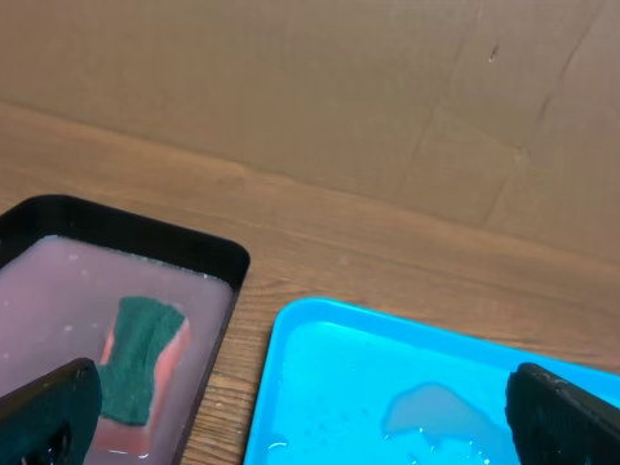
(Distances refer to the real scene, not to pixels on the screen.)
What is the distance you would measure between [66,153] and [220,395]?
380mm

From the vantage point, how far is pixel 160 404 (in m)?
0.25

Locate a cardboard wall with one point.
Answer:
[408,89]

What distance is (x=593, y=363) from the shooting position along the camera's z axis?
1.383ft

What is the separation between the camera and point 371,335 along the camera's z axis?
36.1cm

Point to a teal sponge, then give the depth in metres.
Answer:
[142,355], 0.247 metres

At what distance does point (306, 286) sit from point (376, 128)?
27.1 centimetres

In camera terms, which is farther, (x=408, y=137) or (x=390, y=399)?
(x=408, y=137)

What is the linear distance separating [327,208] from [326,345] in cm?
25.0

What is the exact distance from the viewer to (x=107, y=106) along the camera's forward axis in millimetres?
561

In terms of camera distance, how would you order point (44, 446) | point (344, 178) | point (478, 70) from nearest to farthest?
point (44, 446) < point (478, 70) < point (344, 178)

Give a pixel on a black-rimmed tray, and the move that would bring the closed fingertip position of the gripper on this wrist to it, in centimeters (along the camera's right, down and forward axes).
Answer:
(58, 212), offset (-20.8, -5.1, 25.1)

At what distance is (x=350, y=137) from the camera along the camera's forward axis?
576 millimetres

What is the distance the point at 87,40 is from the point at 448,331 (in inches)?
21.31

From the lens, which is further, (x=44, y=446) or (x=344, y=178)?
(x=344, y=178)

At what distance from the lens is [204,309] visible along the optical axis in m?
0.33

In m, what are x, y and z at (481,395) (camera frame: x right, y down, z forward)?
(0.137, 0.131, 0.335)

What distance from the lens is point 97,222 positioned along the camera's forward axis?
351 mm

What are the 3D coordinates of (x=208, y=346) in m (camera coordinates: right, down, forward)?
(-0.073, 0.082, 0.301)

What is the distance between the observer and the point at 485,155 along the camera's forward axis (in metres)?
0.59
